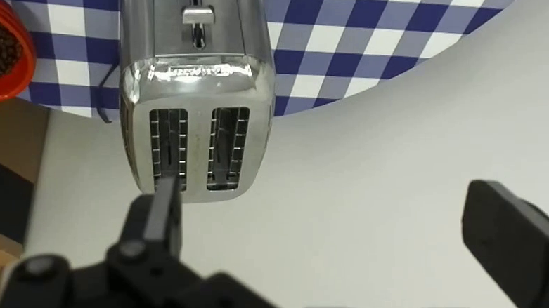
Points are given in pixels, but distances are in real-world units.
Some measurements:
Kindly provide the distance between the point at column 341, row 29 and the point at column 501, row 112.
About 290 millimetres, straight-line.
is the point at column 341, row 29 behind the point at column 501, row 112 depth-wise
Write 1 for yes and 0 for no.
0
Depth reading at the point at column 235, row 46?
That's 453 millimetres.
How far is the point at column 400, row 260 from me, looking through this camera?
Its depth is about 735 millimetres.
